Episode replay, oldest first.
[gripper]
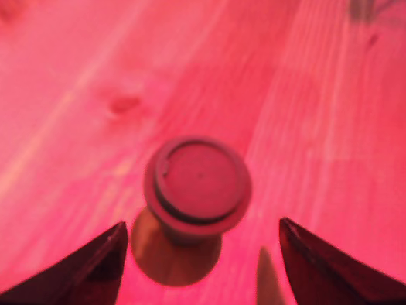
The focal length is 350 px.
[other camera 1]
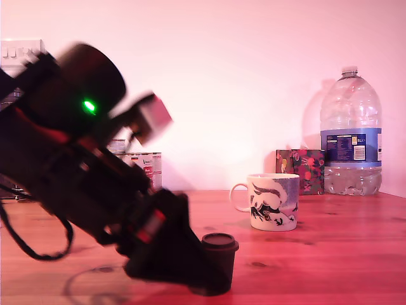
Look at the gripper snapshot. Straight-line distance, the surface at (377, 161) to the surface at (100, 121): 138 mm.
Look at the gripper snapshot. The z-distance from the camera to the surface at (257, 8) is 226 mm.
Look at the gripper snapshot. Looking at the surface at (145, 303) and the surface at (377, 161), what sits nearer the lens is the surface at (145, 303).
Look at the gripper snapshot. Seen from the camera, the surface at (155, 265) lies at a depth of 134 mm.
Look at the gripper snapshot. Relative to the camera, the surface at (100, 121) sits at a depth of 163 mm.
